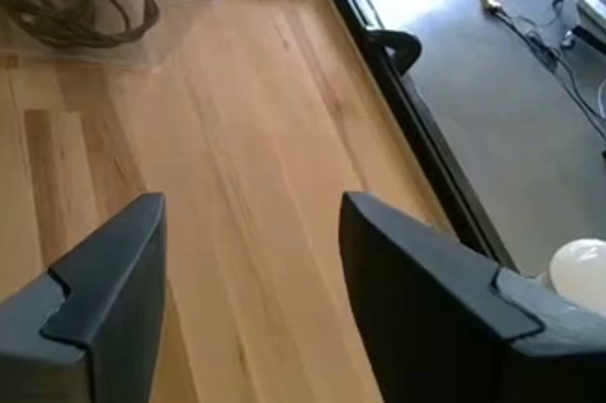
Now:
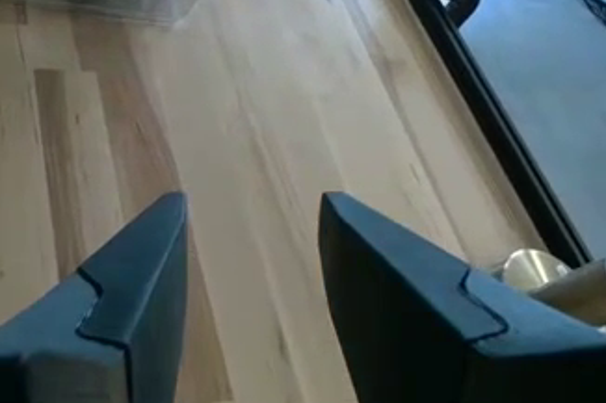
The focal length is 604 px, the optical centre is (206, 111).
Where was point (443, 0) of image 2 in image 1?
[389, 50]
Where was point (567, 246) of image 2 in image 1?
hidden
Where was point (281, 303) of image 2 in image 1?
[242, 321]
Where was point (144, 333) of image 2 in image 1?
on the gripper
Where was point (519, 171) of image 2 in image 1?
[453, 205]
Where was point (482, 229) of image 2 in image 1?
hidden
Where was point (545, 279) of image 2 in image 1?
hidden
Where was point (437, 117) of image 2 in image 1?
[382, 156]
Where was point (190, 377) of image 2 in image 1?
[162, 385]
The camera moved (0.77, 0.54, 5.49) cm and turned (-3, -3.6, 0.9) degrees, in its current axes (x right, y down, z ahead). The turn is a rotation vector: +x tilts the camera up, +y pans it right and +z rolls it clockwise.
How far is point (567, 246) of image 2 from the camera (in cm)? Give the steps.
Same point in image 1: hidden, so can't triangulate
Depth ≈ 49.3 cm
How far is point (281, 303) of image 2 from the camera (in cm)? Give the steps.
Same point in image 1: (242, 321)
Lens distortion: small
Corrected for the turn = (242, 321) rotated by (3, 3.6, -0.9) degrees = (282, 286)
Disparity in y = 286 - 303 = -17 px
Pixels from centre = 286 - 111 = 175 px
Depth = (focal length · move down - pixels from centre · move ahead) / disparity = (604 · 0.54 - 175 · 5.49) / (-17) = (326.16 - 960.75) / (-17) = -634.59 / (-17) = 37.3 cm
